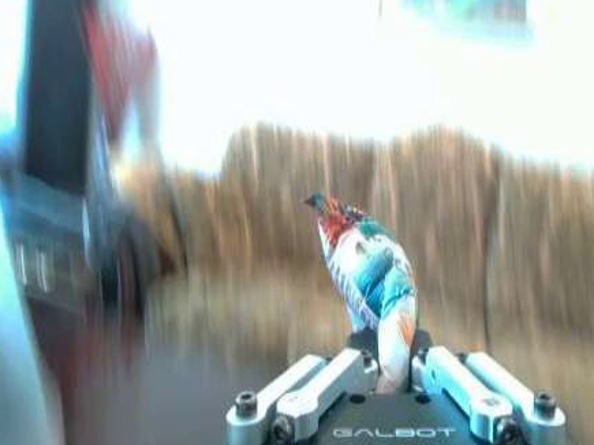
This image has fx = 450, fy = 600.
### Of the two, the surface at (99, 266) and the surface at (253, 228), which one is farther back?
surface at (253, 228)

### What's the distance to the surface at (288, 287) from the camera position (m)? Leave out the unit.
1.80

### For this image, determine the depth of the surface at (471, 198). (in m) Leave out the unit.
1.71

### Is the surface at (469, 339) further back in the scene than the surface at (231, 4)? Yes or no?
No

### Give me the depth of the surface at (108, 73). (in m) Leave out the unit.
2.59

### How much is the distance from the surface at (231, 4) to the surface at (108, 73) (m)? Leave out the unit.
0.74

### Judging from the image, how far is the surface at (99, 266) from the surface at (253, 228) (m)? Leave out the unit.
0.62

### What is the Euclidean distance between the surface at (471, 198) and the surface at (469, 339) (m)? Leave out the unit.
0.42

